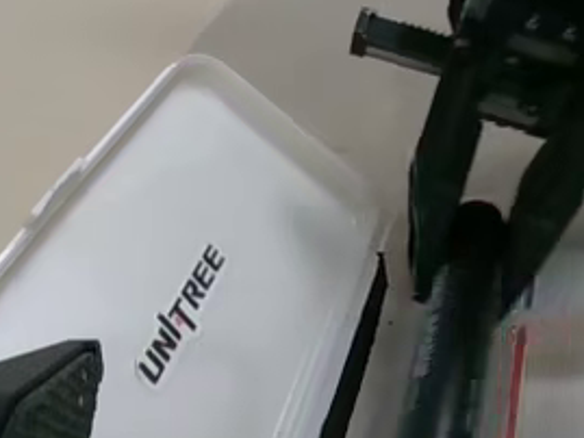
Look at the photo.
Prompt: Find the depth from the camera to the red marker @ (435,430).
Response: I'd estimate 19.4cm.

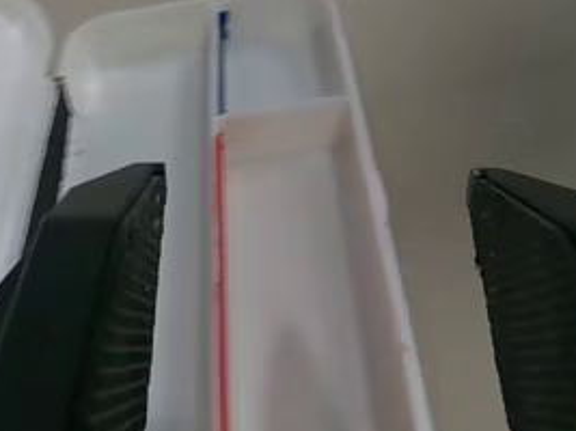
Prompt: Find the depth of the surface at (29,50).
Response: I'd estimate 28.0cm.

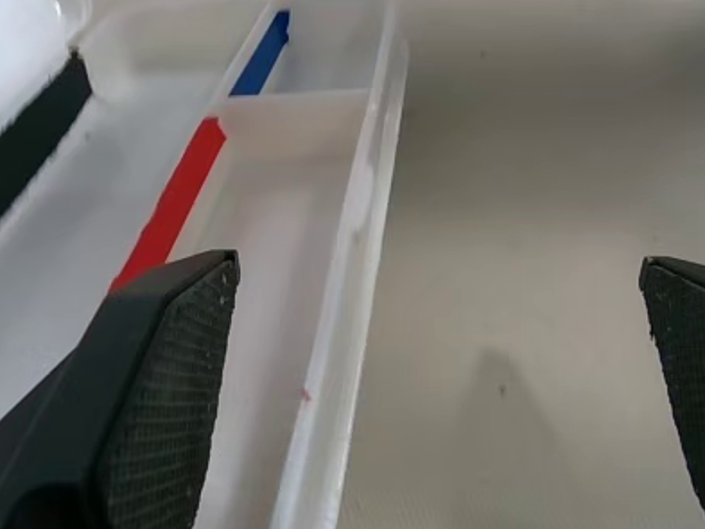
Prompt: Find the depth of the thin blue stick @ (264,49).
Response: I'd estimate 21.9cm.

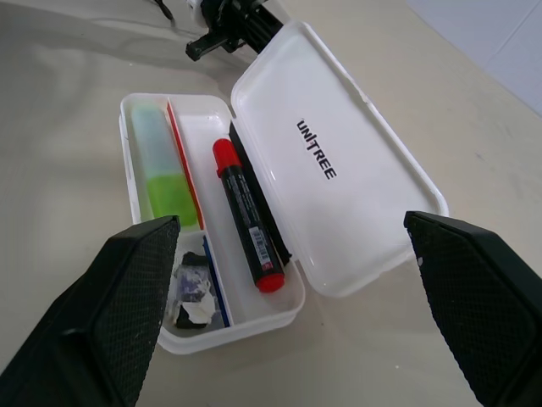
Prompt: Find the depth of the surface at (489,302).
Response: I'd estimate 6.5cm.

